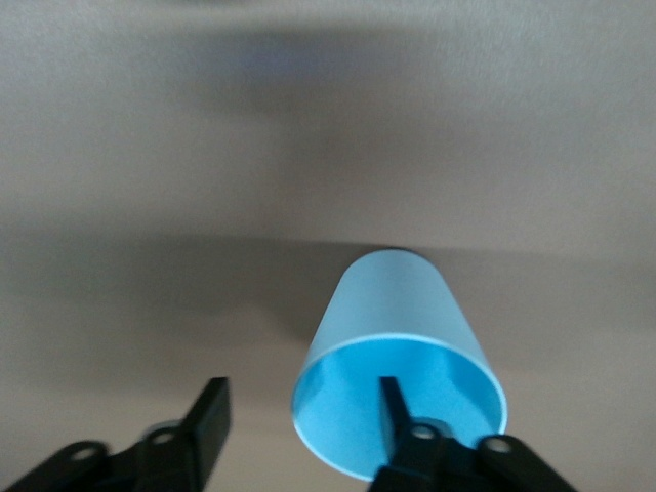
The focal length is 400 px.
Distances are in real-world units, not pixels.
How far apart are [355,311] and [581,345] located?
15.2 centimetres

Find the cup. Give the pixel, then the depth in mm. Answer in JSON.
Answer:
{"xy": [395, 318], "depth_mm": 138}

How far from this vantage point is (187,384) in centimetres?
27.2

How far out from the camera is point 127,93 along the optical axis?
18.9 cm

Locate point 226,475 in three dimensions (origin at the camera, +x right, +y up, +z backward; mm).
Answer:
(-83, -180, -312)

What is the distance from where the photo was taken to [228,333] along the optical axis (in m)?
0.248

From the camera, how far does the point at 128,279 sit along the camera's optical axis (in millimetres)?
238

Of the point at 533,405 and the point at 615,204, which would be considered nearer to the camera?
the point at 615,204

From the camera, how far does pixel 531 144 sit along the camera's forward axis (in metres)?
0.176

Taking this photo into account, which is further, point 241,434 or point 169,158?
point 241,434

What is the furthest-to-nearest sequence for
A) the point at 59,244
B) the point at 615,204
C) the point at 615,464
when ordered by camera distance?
the point at 615,464
the point at 59,244
the point at 615,204

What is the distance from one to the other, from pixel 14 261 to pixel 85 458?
0.199m

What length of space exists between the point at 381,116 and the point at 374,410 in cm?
13.8

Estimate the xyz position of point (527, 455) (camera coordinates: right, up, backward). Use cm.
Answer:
(5.0, -5.3, -10.0)

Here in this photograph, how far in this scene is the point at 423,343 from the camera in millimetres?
219

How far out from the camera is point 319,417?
0.565 feet

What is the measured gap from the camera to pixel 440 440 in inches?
4.30

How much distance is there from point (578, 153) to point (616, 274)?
2.72 inches
